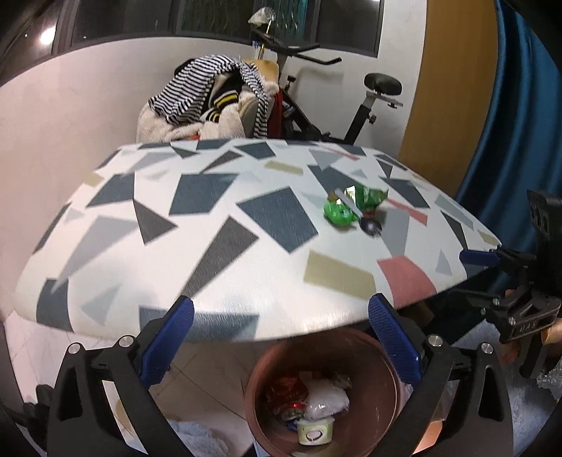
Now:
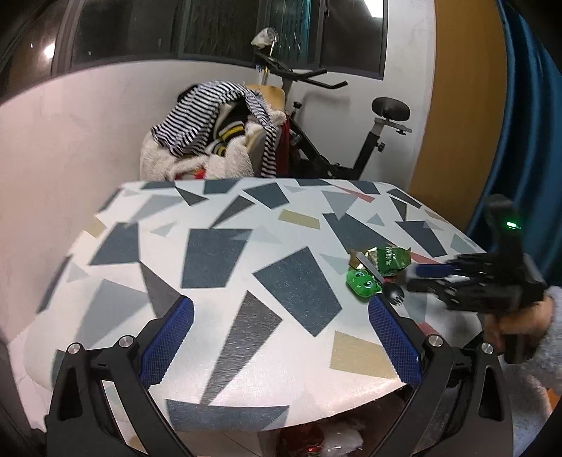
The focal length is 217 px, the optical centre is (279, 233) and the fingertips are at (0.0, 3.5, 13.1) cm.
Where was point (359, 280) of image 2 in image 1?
[336, 210]
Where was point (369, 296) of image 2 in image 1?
[345, 225]
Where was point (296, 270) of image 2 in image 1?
[276, 203]
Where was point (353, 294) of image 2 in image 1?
[329, 223]
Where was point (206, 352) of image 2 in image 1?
[184, 264]
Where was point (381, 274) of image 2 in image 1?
[359, 209]
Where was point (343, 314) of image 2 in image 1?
[319, 238]
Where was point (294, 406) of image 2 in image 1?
[264, 316]
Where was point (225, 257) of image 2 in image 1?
[212, 193]
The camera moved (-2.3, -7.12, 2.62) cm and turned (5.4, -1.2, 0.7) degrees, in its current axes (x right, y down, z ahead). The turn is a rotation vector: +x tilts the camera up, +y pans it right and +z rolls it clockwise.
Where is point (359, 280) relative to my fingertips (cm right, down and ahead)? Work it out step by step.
Match in image 1: (336, 210)
Lens distortion: too large to triangulate
Depth by eye ≈ 27.8 cm
Right of the camera ≈ 11.0 cm
Down from the camera ≈ 6.4 cm
Offset = (right, down, depth) - fingertips = (11.0, 6.4, 27.8) - (0.0, 3.5, 13.1) = (11.0, 2.9, 14.7) cm
Between the fingers? no
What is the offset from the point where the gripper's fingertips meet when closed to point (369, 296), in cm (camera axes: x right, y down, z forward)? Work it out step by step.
Match in image 1: (345, 225)
Lens distortion: too large to triangulate
Depth by eye ≈ 27.2 cm
Right of the camera ≈ 12.5 cm
Down from the camera ≈ 8.6 cm
Offset = (right, down, depth) - fingertips = (12.5, 8.6, 27.2) - (0.0, 3.5, 13.1) = (12.5, 5.1, 14.1) cm
Between the fingers? no
